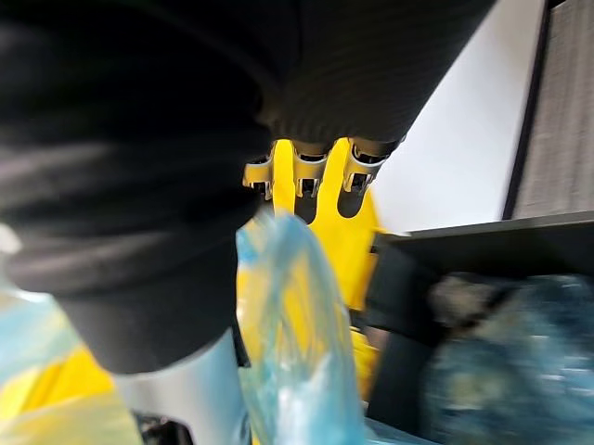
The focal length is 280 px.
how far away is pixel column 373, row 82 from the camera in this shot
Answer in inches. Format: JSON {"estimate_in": 2.5}
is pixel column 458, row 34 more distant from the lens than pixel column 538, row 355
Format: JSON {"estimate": false}
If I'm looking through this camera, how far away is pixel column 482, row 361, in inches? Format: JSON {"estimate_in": 10.7}
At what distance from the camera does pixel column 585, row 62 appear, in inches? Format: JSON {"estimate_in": 25.0}
